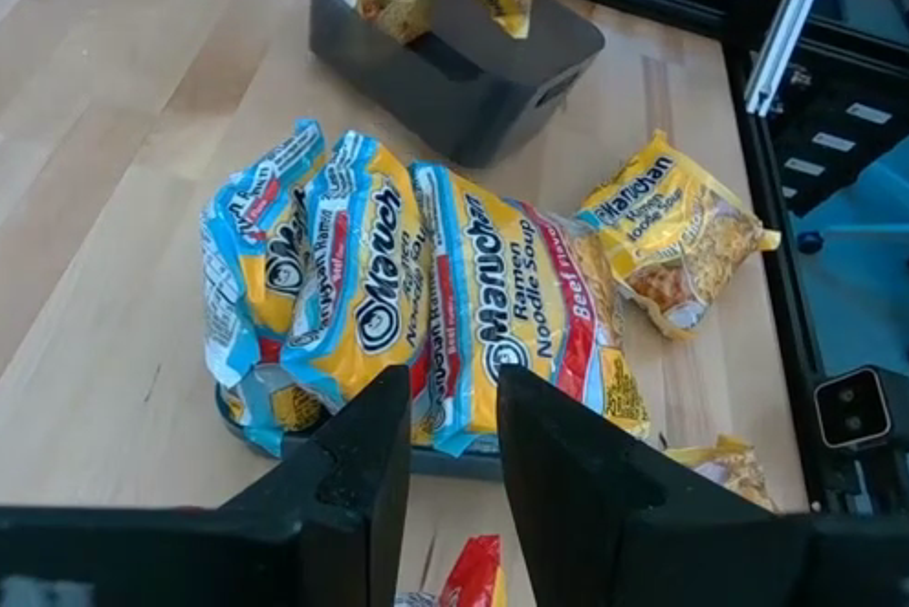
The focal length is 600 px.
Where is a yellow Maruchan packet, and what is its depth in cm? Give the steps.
Position in the image: (680, 230)
Endpoints: (613, 180), (723, 285)
Span in pixels = √((723 - 613)² + (285 - 180)²) = 152 px
True span ≈ 10.4 cm
Depth = focal length · true span / span in pixels = 600 · 10.4 / 152 = 41.1 cm
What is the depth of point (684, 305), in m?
0.385
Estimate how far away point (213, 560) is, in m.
0.036
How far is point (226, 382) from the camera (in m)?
0.234
